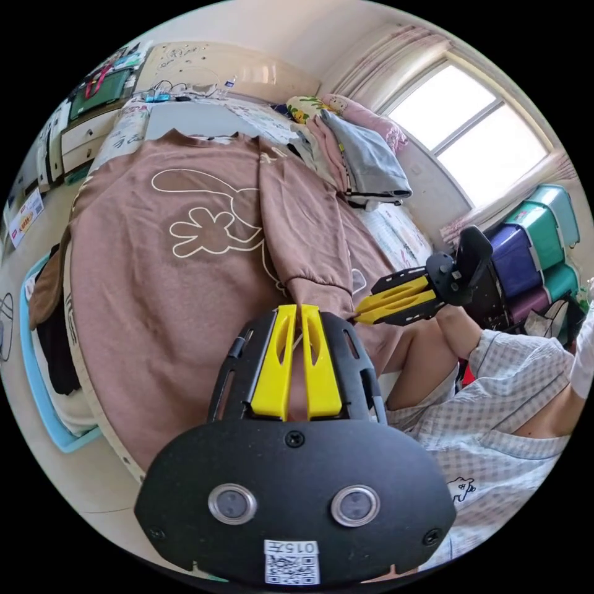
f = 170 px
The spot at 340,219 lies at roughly 37.9 centimetres from the camera.
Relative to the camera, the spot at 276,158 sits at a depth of 38.7 centimetres.
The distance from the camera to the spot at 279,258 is 23.3 centimetres.
